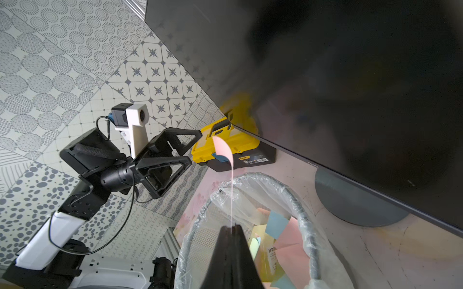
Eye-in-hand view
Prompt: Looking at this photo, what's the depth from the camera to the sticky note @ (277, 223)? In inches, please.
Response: The camera is 13.1 inches from the sticky note @ (277, 223).

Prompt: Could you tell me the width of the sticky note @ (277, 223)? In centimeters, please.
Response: Around 3.4 centimeters across.

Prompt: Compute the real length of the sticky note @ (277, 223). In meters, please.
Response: Roughly 0.047 meters at its longest.

